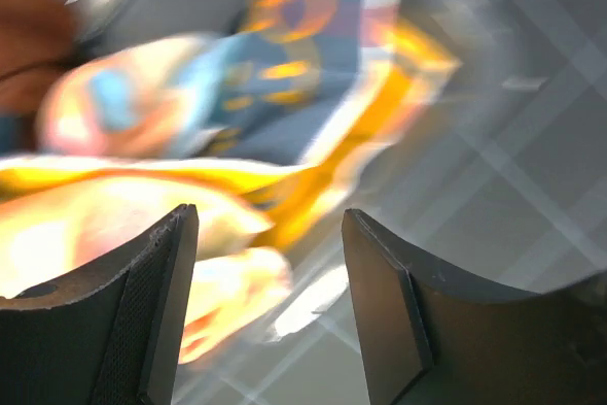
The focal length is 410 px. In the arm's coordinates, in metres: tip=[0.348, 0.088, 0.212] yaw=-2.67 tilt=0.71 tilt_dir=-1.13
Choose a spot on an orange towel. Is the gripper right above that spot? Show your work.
Orange towel: at (103, 218)
Going straight down, the gripper lands at: (267, 165)
Error right in the picture: about -0.092 m
Error up in the picture: about -0.023 m
Picture right, in the arm's axes = (cos(yaw), sin(yaw)) = (cos(-2.67), sin(-2.67)) = (-0.891, -0.454)
Picture up, in the arm's axes = (-sin(yaw), cos(yaw)) = (0.454, -0.891)
Move = error right * picture right + error up * picture up = -0.092 * (-0.891, -0.454) + (-0.023) * (0.454, -0.891) = (0.072, 0.062) m
Goal = tip + move = (0.348, 0.088) + (0.072, 0.062) = (0.420, 0.150) m
Distance to move = sqrt(0.072^2 + 0.062^2) = 0.095 m
Lined up (within 0.02 m)? 0.095 >= 0.02, so no
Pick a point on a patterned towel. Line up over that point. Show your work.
Patterned towel: at (309, 34)
Going straight down, the gripper lands at: (267, 165)
Error right in the picture: about 0.032 m
Error up in the picture: about 0.091 m
Picture right, in the arm's axes = (cos(yaw), sin(yaw)) = (cos(-2.67), sin(-2.67)) = (-0.891, -0.454)
Picture up, in the arm's axes = (-sin(yaw), cos(yaw)) = (0.454, -0.891)
Move = error right * picture right + error up * picture up = 0.032 * (-0.891, -0.454) + 0.091 * (0.454, -0.891) = (0.013, -0.096) m
Goal = tip + move = (0.348, 0.088) + (0.013, -0.096) = (0.361, -0.008) m
Distance to move = sqrt(0.013^2 + (-0.096)^2) = 0.097 m
Lined up before the move (within 0.02 m)? 0.097 >= 0.02, so no
